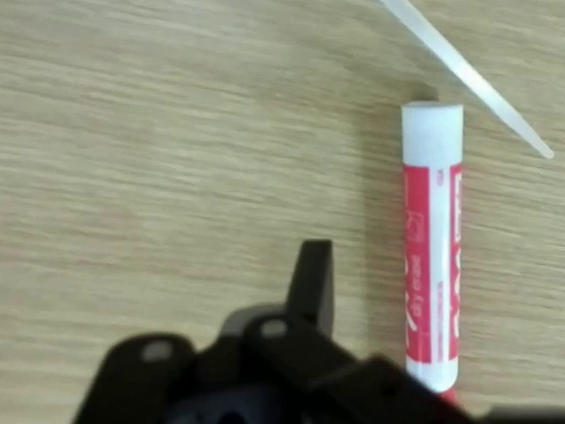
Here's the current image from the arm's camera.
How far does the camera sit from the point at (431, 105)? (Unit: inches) 7.5 inches
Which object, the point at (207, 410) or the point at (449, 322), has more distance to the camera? The point at (449, 322)
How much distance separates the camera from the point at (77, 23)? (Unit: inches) 7.8 inches
